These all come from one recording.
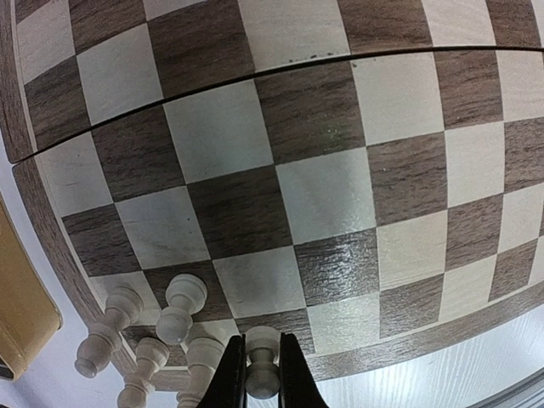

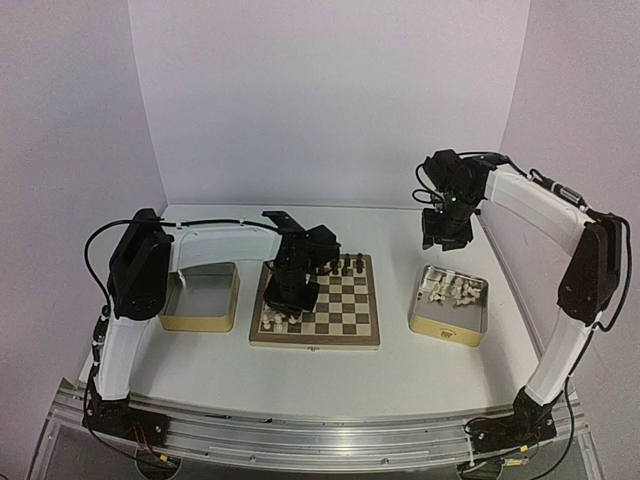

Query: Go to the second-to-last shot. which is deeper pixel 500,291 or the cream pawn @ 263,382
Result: Pixel 500,291, by depth.
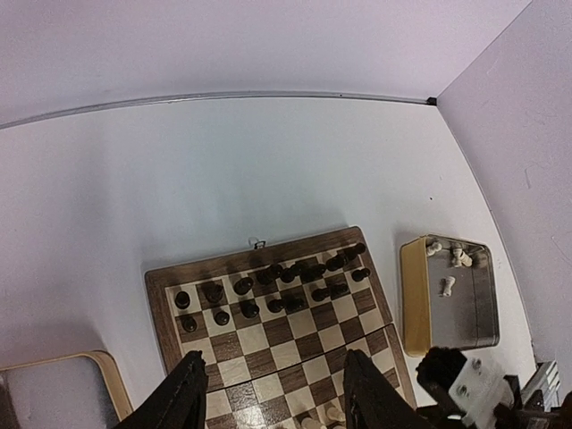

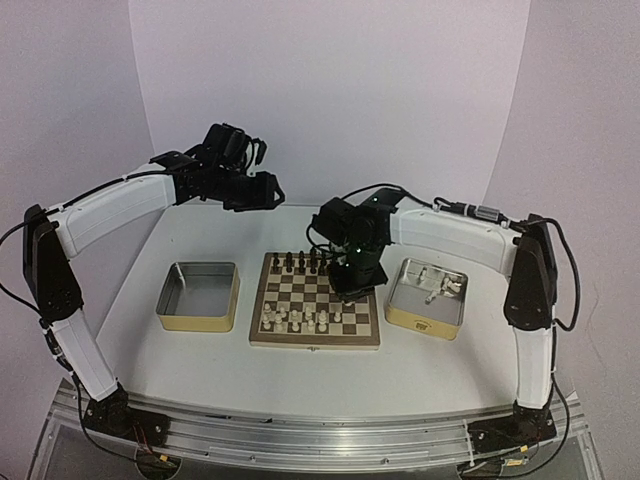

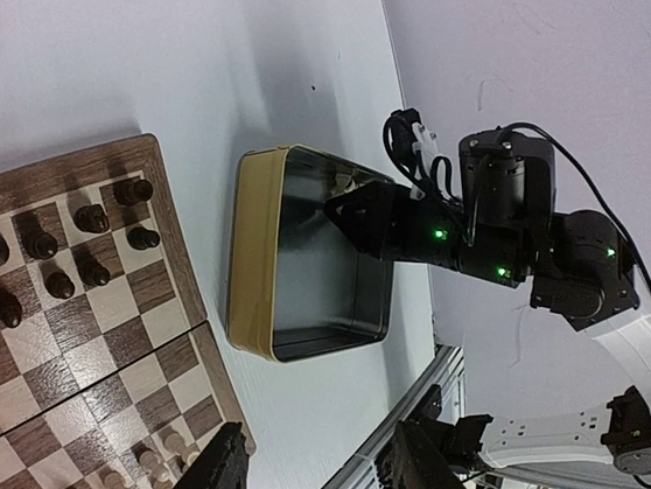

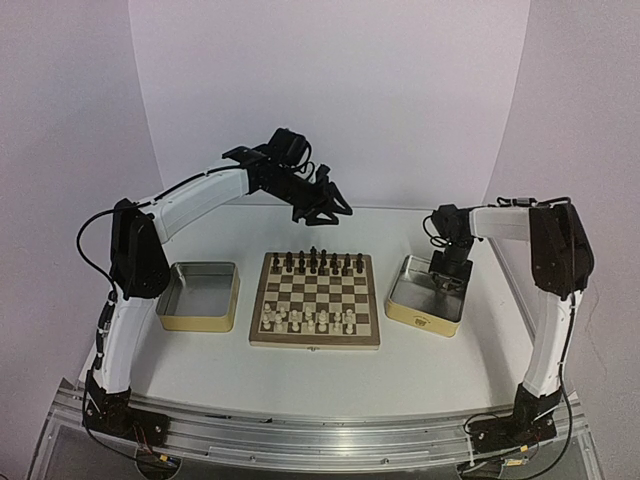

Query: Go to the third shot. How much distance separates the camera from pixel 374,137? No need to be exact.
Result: About 54 cm from the camera.
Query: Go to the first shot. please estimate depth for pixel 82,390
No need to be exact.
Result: 19 cm or so.
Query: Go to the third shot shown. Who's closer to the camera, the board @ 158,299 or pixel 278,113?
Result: The board @ 158,299 is closest.
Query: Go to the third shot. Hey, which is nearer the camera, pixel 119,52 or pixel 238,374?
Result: It looks like pixel 238,374 is nearer.
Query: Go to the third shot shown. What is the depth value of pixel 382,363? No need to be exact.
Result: It's about 35 cm away.
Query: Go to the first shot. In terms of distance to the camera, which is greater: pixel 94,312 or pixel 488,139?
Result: Probably pixel 94,312.
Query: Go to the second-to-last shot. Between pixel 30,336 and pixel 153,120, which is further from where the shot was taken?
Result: It's pixel 153,120.
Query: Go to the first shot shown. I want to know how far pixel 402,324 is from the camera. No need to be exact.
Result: Approximately 11 cm.
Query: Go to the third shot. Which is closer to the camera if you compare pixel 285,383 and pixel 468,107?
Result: Should be pixel 285,383.
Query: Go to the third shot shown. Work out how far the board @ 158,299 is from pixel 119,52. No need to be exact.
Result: Straight line: 33 cm.
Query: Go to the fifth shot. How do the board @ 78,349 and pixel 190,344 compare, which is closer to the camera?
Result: The board @ 78,349 is in front.
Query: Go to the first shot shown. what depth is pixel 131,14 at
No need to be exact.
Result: Its depth is about 8 cm.
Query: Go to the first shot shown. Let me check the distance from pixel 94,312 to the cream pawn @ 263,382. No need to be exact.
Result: Around 9 cm, point to point.
